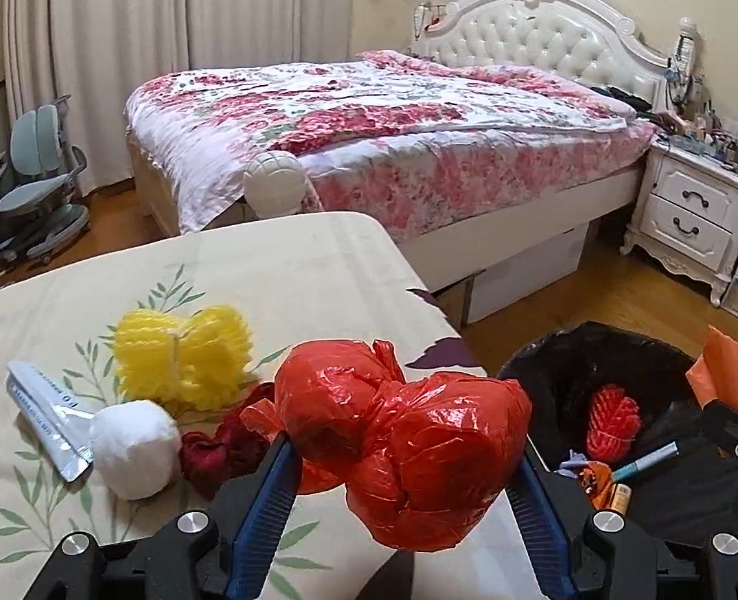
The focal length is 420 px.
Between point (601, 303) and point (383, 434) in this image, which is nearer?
point (383, 434)

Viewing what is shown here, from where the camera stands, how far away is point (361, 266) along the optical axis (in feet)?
1.077

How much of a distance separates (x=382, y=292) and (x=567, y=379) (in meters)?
0.211

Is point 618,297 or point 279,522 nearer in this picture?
point 279,522

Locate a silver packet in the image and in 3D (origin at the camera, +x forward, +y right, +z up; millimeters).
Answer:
(49, 417), at (175, -175, -58)

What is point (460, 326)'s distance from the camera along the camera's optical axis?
1.250 meters

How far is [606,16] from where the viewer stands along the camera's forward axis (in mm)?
1557

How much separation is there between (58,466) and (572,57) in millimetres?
2470

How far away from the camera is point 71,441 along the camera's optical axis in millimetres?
172

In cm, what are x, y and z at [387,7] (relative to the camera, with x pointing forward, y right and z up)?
(278.4, 9.3, 232.6)

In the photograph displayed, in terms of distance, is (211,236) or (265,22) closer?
(211,236)

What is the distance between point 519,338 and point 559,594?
1.238 m

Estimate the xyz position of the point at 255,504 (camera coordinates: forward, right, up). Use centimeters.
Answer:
(8.0, -2.5, -4.3)

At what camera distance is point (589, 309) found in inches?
52.82

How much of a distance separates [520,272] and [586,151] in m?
0.443

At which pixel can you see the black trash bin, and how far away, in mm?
[546, 373], 358 mm

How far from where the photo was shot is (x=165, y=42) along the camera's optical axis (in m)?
2.122

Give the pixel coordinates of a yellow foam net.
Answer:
(186, 359)

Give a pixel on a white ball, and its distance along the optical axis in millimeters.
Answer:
(136, 448), 142 millimeters

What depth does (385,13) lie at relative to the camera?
281.8 cm

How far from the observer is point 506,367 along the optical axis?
0.327 meters

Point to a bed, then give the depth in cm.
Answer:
(402,132), 76.6 cm

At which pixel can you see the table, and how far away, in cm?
(279, 277), 31.4 cm
